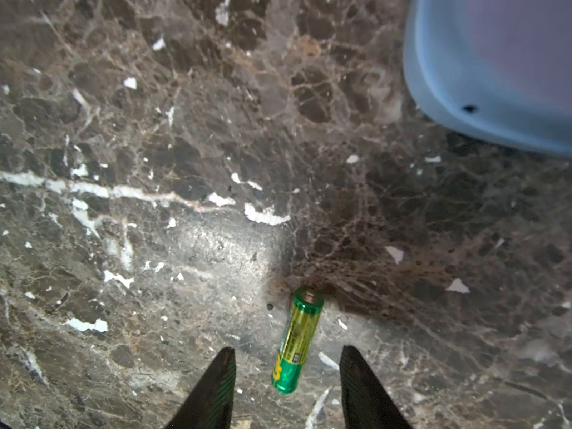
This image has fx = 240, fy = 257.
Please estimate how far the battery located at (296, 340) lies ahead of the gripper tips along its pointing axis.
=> Looks like 1.2 centimeters.
